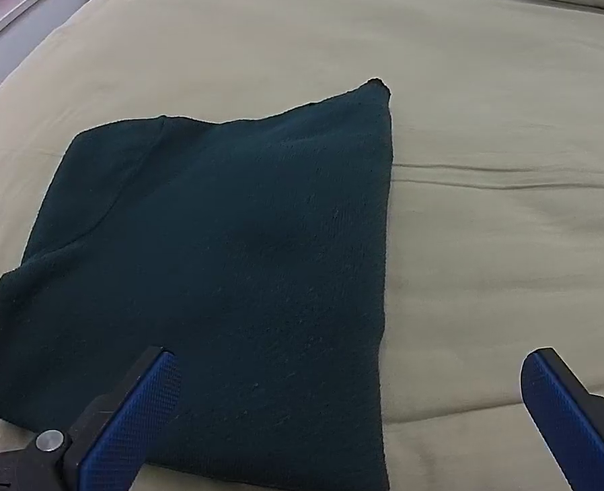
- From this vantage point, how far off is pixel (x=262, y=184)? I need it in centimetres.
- 28.0 centimetres.
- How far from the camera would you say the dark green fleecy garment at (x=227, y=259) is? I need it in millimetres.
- 245 millimetres.
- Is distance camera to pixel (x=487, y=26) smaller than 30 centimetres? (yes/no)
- No.
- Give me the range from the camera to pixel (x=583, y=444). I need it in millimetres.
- 65 millimetres.
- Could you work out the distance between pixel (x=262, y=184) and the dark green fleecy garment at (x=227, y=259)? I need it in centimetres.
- 6.3 centimetres.
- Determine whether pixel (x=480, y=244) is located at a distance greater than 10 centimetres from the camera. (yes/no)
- Yes.
